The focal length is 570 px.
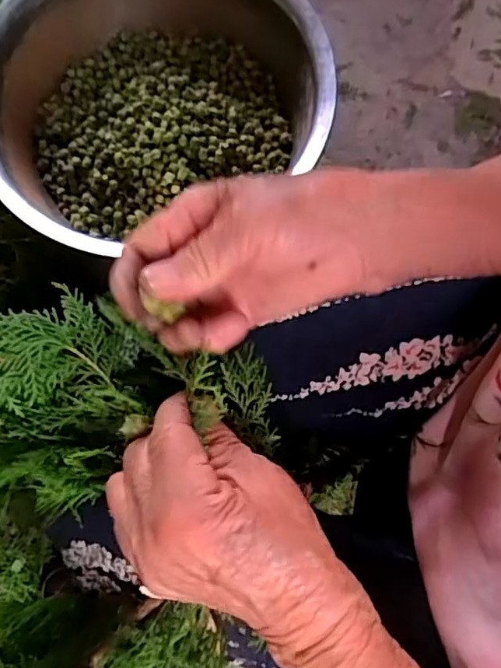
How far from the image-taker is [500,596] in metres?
0.264

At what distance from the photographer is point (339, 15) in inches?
36.46

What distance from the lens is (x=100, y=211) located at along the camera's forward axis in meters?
0.791

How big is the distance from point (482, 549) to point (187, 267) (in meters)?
0.206

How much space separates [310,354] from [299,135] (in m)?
0.551

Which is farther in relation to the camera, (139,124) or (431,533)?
(139,124)

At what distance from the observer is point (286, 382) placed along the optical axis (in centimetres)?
33.5

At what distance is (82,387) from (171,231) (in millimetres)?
94

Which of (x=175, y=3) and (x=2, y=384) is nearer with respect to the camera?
(x=2, y=384)

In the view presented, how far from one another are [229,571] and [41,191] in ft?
2.292

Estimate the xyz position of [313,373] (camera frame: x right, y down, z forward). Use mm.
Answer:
(38, 25, 333)

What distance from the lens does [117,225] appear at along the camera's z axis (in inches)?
30.93

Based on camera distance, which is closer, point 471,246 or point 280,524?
point 280,524

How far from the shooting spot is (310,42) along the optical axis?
76.0 cm

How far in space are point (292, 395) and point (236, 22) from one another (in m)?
0.674

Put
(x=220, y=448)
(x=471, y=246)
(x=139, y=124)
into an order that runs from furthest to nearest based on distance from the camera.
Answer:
1. (x=139, y=124)
2. (x=471, y=246)
3. (x=220, y=448)

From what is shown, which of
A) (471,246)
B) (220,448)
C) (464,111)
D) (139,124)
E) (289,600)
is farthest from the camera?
(464,111)

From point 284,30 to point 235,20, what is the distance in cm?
7.9

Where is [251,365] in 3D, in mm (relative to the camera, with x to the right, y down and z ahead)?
(1, 18, 292)

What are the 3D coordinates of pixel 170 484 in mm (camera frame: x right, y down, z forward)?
(-32, 61, 220)

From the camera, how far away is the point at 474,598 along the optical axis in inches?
10.76

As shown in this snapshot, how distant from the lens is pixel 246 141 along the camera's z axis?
81.6cm

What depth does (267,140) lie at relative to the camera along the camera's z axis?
821 mm
